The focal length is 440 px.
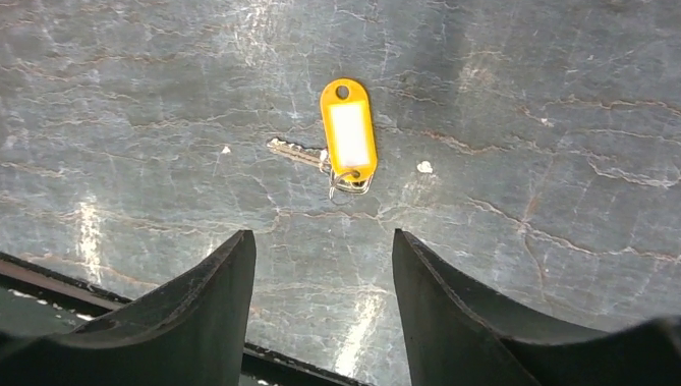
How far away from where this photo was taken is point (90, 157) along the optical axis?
0.234 metres

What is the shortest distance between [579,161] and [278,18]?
0.480 feet

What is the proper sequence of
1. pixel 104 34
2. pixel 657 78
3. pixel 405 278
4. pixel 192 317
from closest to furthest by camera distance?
pixel 192 317
pixel 405 278
pixel 657 78
pixel 104 34

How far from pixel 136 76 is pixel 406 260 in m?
0.165

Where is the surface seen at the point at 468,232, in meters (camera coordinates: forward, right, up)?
(0.219, 0.064, -0.020)

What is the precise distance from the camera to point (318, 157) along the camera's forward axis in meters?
0.214

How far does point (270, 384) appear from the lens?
0.290 m

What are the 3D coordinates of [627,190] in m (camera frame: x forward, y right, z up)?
(0.199, 0.129, 0.001)

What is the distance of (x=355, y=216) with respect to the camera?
22.5cm

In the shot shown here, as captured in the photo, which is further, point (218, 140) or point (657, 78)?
point (218, 140)

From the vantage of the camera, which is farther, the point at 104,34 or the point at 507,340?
the point at 104,34

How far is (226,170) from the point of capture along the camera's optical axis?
224mm

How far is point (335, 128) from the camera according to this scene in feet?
0.663

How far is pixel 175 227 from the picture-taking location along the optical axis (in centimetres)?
24.6

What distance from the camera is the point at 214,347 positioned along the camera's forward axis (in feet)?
0.305

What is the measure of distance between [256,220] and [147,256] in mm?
77

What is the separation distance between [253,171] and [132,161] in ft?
0.222

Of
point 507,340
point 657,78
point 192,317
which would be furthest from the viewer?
point 657,78

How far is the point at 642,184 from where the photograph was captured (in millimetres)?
197

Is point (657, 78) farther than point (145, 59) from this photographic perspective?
No

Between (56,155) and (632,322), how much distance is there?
319mm

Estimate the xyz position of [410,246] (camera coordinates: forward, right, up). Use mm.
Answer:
(126, 20, -15)

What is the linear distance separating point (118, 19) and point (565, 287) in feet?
0.831
